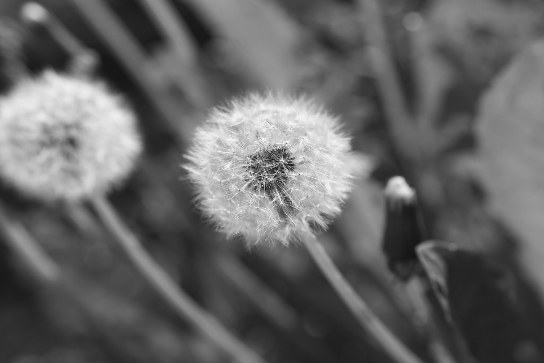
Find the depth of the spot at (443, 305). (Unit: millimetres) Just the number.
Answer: 230
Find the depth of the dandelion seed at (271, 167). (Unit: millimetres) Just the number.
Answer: 200
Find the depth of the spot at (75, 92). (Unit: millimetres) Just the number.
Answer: 261
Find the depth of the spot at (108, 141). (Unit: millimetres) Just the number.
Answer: 261
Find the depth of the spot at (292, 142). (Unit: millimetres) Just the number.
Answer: 202
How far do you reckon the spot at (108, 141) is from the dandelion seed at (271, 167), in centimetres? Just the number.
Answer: 8.1
